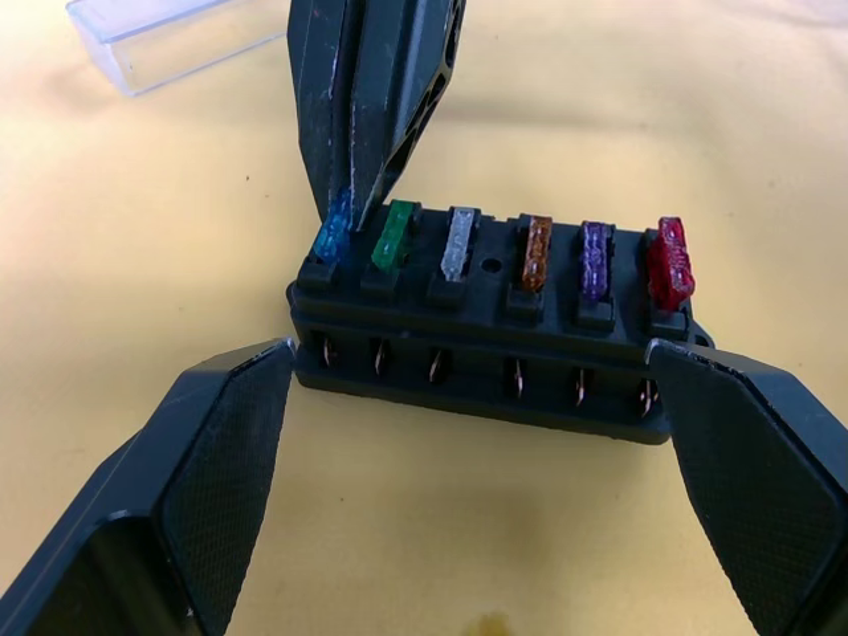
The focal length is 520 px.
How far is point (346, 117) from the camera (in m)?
0.117
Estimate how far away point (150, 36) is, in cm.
22.6
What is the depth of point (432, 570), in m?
0.110
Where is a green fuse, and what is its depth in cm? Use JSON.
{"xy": [390, 251], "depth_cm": 11.8}
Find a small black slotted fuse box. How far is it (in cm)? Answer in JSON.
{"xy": [522, 318], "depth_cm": 11.4}
